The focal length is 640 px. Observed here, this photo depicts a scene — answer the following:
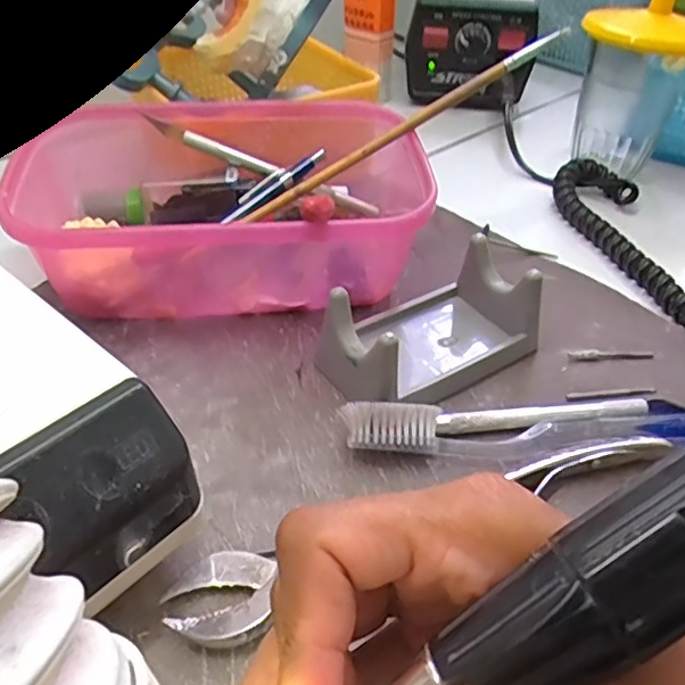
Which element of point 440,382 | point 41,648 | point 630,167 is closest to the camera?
point 41,648

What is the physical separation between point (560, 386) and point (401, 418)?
87 mm

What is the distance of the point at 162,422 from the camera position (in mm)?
190

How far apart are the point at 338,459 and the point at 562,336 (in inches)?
5.36

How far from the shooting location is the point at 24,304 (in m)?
0.22

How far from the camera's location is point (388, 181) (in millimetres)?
364

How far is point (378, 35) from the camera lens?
505mm

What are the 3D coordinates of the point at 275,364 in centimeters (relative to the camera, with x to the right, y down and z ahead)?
(-3.1, 1.0, 29.6)

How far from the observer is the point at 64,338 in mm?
206

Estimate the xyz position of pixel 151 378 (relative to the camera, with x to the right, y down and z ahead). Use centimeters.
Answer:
(-8.6, 1.6, 28.7)

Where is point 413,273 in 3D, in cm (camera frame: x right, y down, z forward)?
(3.9, -3.8, 35.3)

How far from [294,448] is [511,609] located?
0.15 metres

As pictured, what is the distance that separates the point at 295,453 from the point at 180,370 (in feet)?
0.24

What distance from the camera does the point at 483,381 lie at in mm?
292

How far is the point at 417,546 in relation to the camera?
0.14m

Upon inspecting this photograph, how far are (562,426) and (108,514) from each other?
17.5cm

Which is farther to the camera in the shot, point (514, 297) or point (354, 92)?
point (354, 92)

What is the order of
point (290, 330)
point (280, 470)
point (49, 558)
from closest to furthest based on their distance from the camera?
point (49, 558), point (280, 470), point (290, 330)

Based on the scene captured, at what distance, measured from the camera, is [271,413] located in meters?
0.27

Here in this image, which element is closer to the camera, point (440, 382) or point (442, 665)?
point (442, 665)

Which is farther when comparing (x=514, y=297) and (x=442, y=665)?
(x=514, y=297)

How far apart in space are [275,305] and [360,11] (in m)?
0.31

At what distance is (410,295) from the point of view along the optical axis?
0.34 metres
